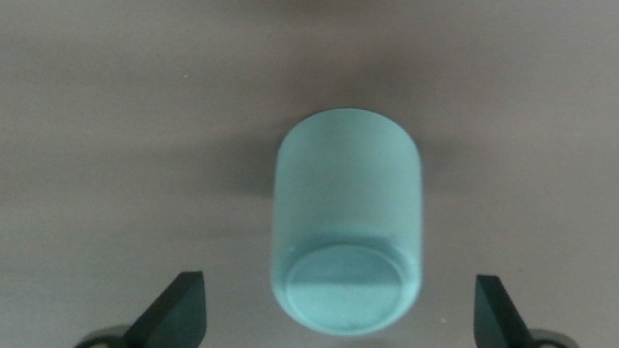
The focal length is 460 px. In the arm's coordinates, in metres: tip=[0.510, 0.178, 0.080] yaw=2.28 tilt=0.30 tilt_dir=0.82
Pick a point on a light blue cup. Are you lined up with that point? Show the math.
Light blue cup: pixel (346, 218)
Spot straight below the gripper: (345, 278)
Offset right in the picture ≈ 0.002 m
Offset up in the picture ≈ 0.024 m
Picture right, in the arm's axes = (cos(yaw), sin(yaw)) = (cos(2.28), sin(2.28)) = (-0.651, 0.759)
Picture up, in the arm's axes = (-sin(yaw), cos(yaw)) = (-0.759, -0.651)
Move = offset right · picture right + offset up · picture up = 0.002 · (-0.651, 0.759) + 0.024 · (-0.759, -0.651) = (-0.020, -0.014) m
Goal = tip + move = (0.510, 0.178) + (-0.020, -0.014) = (0.490, 0.164) m
Length of the move = √((-0.020)² + (-0.014)²) = 0.024 m
Lined up (within 0.02 m)? 0.024 ≥ 0.02, so no
